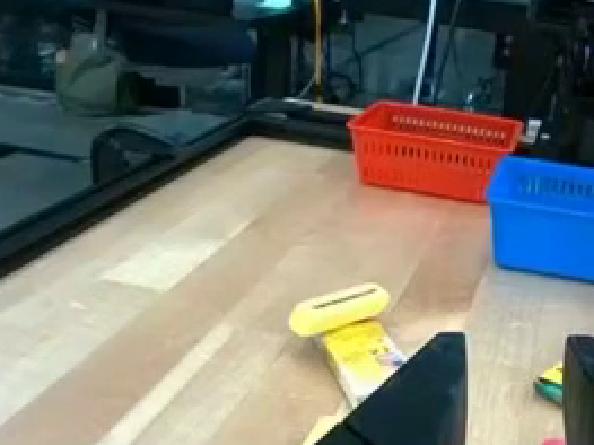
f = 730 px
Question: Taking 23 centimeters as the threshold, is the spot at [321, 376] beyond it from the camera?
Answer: yes

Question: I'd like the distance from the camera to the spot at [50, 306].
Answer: 47.3 centimeters

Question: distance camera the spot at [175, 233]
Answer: 57.8 centimeters

